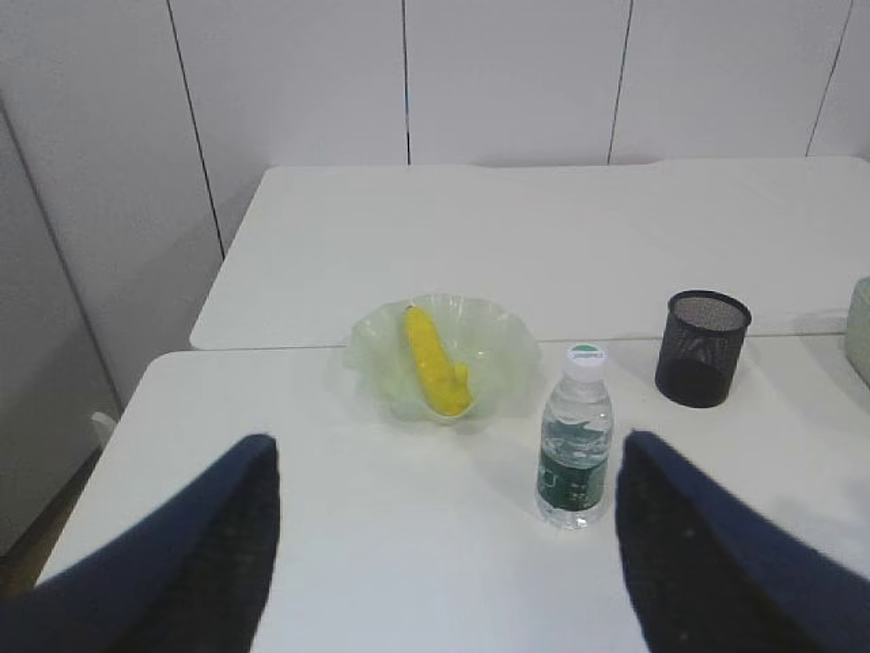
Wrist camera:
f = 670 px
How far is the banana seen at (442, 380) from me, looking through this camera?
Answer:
27.9 in
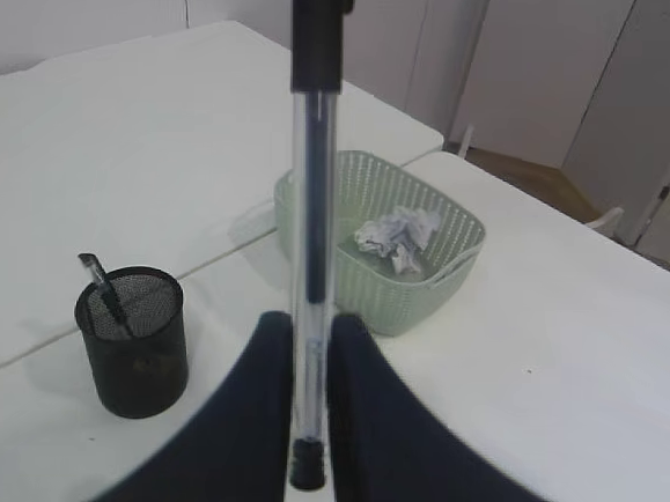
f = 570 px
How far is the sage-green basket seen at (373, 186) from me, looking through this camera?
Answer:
27.2 in
